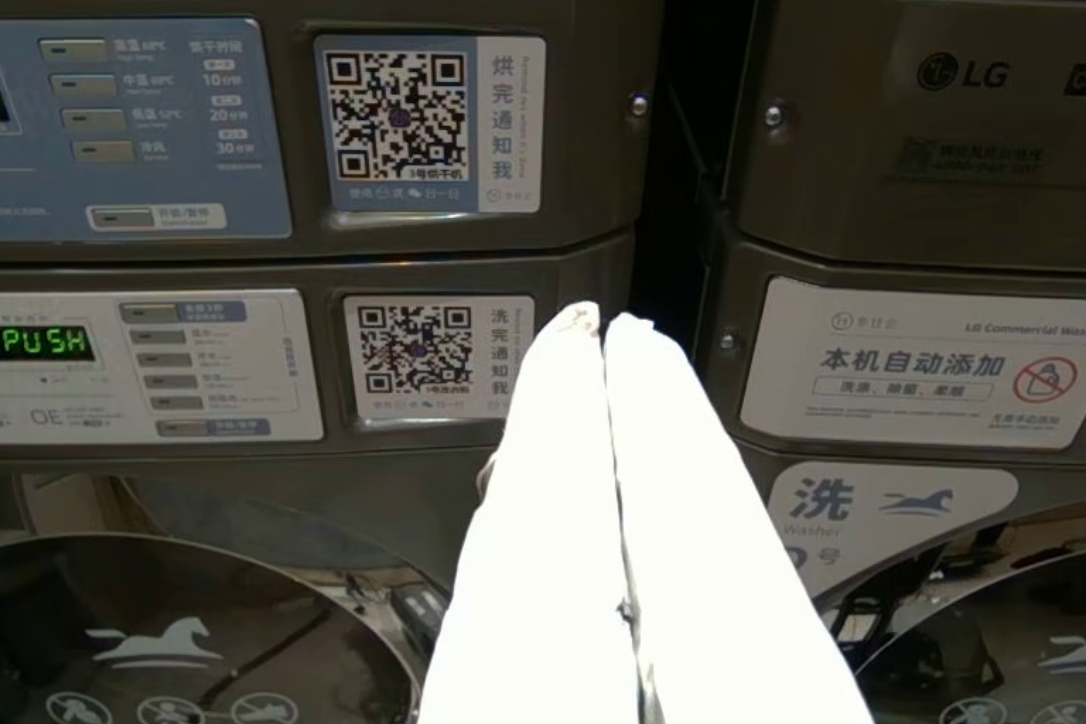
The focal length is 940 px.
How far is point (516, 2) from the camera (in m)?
0.39
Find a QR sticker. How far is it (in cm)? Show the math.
Pixel: (399, 137)
Edges: (330, 115), (468, 115)
Span in the image = 468 - 330 = 138 px
Physical span ≈ 6.1 cm
Depth = focal length * physical span / span in the image = 940 * 6.1 / 138 = 41.6 cm
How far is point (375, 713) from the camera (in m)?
0.75
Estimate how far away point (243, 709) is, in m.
0.75
